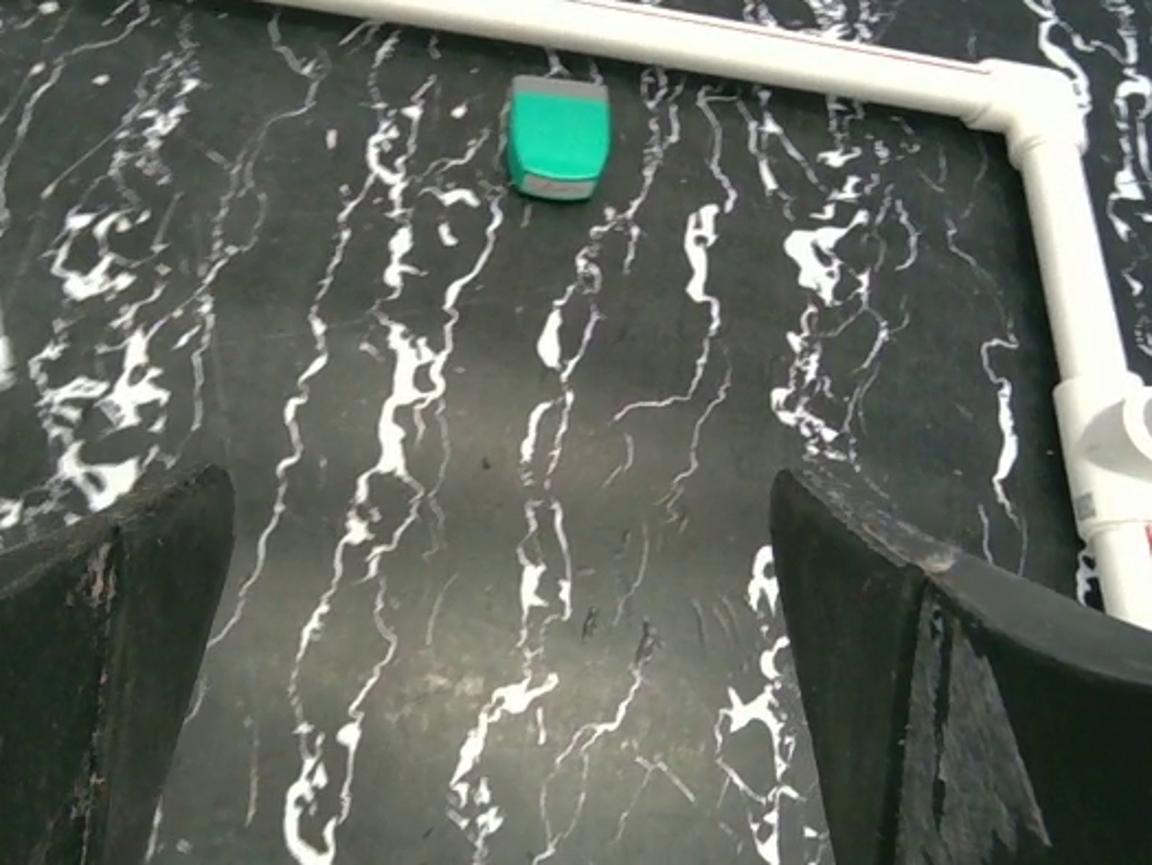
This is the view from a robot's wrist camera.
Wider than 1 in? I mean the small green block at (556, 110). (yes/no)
yes

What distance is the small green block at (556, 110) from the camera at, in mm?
413 mm

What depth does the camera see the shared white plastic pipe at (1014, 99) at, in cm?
45.7 cm

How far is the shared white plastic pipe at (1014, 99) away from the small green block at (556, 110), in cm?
22.7 cm

